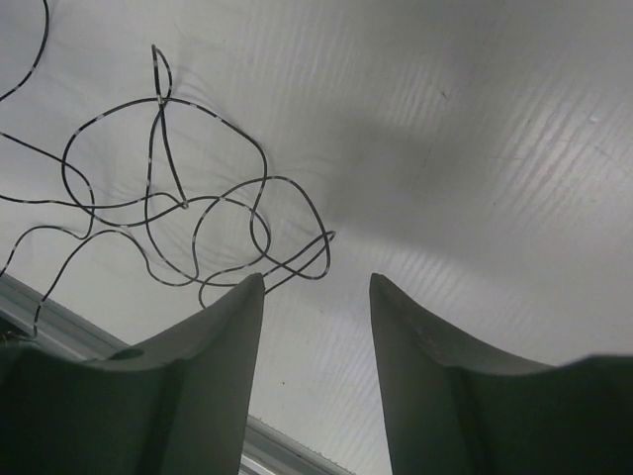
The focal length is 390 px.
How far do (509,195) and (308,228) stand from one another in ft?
0.302

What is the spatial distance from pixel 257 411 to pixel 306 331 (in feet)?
0.271

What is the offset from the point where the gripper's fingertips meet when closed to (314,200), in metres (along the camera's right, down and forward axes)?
(0.000, -0.038, 0.038)

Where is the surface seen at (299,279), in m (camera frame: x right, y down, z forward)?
(-0.010, 0.020, 0.207)

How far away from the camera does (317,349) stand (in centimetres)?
21.9

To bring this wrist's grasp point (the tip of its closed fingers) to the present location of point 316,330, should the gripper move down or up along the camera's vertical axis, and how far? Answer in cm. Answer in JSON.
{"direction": "down", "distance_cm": 3.1}

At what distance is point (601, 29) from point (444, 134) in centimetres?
5.9

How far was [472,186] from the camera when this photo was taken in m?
0.161

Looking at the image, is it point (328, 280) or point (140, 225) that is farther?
point (140, 225)

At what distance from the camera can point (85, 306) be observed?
0.277m

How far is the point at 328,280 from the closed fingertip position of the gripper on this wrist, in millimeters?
52

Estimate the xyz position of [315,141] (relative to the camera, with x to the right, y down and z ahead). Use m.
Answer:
(-0.001, -0.047, 0.177)

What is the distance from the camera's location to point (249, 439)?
267 millimetres

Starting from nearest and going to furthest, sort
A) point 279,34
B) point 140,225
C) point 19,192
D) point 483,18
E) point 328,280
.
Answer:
point 483,18
point 279,34
point 328,280
point 140,225
point 19,192

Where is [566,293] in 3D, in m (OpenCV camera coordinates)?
(0.106, 0.022, 0.164)

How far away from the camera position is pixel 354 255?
0.191 m

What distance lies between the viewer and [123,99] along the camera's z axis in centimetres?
20.3

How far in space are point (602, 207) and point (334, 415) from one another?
0.580 feet

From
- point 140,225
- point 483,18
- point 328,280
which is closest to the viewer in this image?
point 483,18

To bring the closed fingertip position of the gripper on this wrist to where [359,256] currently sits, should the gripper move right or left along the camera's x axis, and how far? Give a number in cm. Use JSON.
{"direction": "right", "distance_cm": 2.2}

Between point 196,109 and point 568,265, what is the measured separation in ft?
0.605

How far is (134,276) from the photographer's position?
0.814ft

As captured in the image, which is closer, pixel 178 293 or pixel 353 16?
pixel 353 16

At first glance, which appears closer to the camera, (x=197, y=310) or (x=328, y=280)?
(x=328, y=280)

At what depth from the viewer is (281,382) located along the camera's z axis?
0.782ft

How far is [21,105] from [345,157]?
202 millimetres

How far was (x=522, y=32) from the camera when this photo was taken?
0.451 feet
